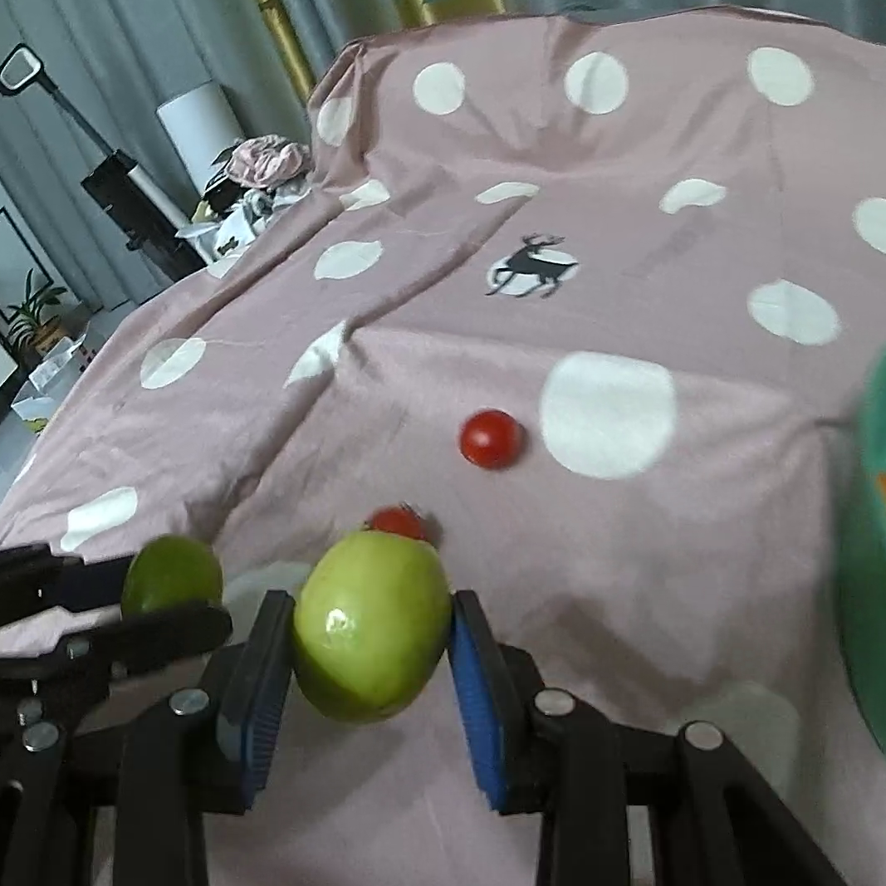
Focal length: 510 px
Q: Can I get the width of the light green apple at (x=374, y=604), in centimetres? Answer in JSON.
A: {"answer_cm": 3.2}
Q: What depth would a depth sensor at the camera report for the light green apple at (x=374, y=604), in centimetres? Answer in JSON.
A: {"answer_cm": 9.8}
